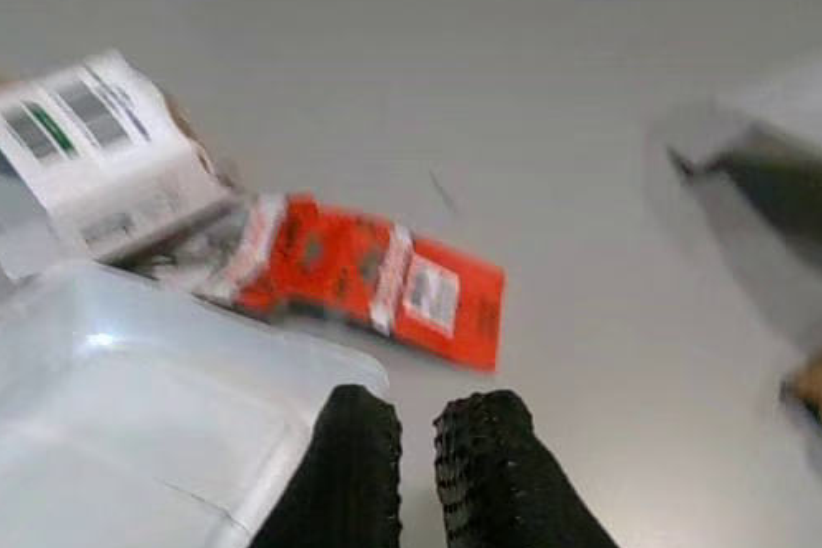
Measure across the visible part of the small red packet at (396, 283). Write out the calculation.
Real size ≈ 9.9 cm
Edge pixels: (238, 245), (500, 308)
Size in pixels = sqrt((500 - 238)^2 + (308 - 245)^2) = 269 px
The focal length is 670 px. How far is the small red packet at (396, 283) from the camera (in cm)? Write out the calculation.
Distance from the camera = focal length * real size / size in pixels = 670 * 9.9 / 269 = 24.7 cm
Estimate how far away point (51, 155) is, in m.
0.211
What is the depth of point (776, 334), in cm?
24.5
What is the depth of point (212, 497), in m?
0.163
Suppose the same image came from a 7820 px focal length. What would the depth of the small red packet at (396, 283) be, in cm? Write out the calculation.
Distance from the camera = focal length * real size / size in pixels = 7820 * 9.9 / 269 = 287.8 cm
